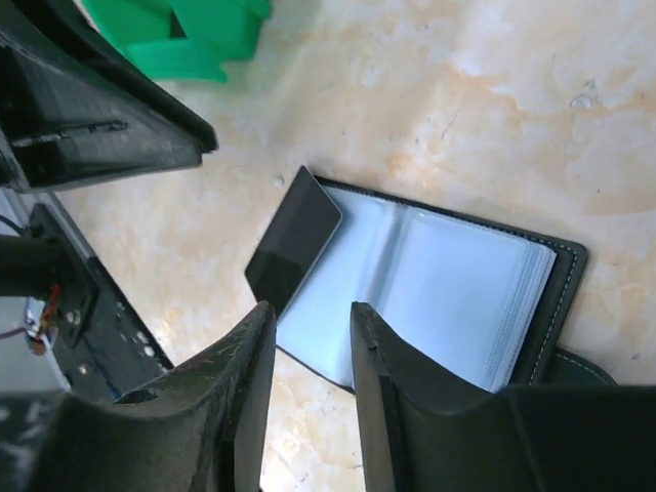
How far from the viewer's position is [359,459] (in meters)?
0.226

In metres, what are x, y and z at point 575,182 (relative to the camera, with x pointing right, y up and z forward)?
(0.099, 0.025, 0.177)

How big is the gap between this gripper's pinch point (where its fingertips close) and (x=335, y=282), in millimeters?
86

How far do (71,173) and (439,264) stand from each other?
177 millimetres

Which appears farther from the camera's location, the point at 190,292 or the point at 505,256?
the point at 190,292

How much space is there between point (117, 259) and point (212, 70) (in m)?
0.211

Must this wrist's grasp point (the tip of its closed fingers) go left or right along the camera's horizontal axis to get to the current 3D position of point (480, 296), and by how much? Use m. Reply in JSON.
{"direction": "right", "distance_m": 0.069}

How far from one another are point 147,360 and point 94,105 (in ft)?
0.752

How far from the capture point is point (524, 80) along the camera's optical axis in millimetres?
194

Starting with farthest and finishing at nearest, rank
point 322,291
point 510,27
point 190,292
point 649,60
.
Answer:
point 190,292 → point 322,291 → point 510,27 → point 649,60

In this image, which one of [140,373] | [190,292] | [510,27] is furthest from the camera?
[140,373]

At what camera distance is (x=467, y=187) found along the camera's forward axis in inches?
8.07

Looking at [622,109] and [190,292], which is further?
[190,292]

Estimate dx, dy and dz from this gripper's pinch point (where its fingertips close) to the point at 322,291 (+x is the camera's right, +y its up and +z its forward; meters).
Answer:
(0.002, -0.003, 0.090)

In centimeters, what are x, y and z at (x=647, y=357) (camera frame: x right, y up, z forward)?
(11.5, -4.0, 15.7)

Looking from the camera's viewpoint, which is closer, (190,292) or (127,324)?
(190,292)

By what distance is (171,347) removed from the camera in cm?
33.8

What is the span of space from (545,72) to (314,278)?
0.482ft

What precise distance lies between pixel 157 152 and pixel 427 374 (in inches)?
6.55

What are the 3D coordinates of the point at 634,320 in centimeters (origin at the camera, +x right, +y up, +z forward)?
(11.2, -2.7, 16.1)

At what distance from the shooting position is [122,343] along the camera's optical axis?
1.248ft

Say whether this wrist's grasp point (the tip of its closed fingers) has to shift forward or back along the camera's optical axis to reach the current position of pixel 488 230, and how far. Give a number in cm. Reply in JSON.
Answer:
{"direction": "forward", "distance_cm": 3.8}

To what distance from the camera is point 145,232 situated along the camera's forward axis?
377 mm

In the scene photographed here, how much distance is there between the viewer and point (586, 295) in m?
0.171

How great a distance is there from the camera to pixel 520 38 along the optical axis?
0.196 m

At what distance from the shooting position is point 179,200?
350 millimetres
